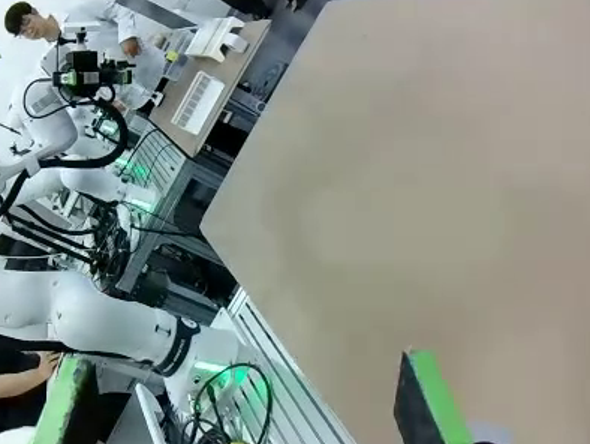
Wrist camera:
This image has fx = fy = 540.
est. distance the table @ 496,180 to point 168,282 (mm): 2163
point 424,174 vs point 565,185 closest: point 565,185
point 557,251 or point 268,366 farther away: point 268,366
